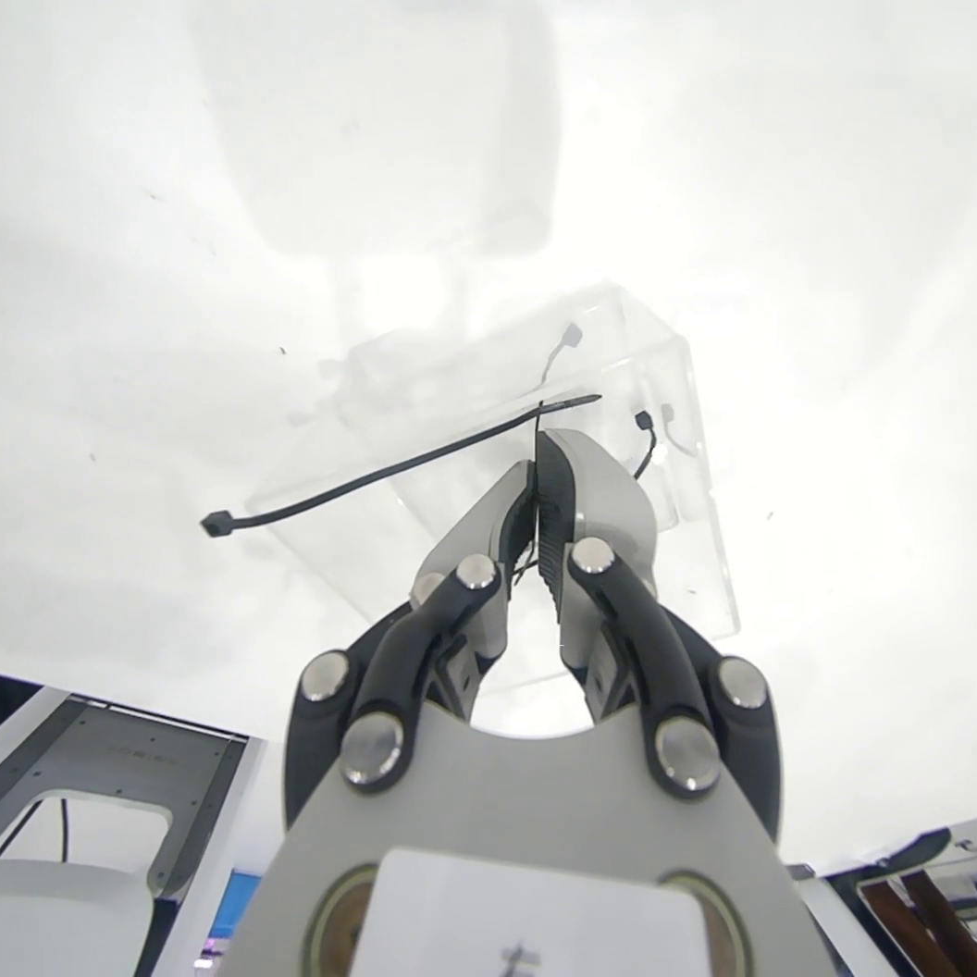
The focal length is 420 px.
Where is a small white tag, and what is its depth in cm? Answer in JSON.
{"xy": [442, 914], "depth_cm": 4.7}
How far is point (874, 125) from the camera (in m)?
0.09
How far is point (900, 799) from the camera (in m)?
0.32
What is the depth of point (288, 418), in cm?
12.2
